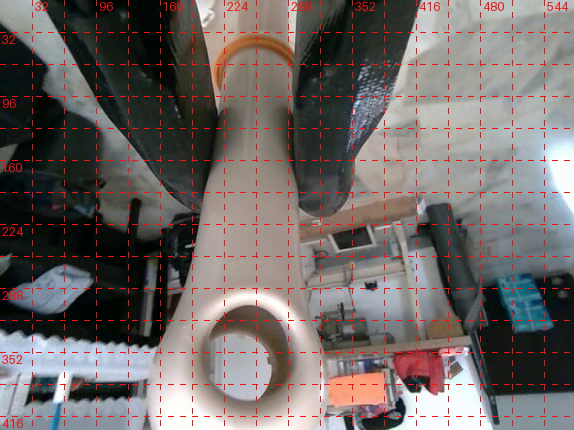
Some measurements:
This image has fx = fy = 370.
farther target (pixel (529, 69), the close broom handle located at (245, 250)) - Pixel (529, 69).
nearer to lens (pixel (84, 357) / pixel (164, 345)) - Pixel (164, 345).
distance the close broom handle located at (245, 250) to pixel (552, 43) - 1.412 meters.
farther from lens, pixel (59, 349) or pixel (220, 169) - Pixel (59, 349).
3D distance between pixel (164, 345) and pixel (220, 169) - 0.036 meters.
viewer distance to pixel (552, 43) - 1.094 meters.
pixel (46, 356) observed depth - 1.247 meters.
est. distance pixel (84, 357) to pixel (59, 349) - 0.106 meters.
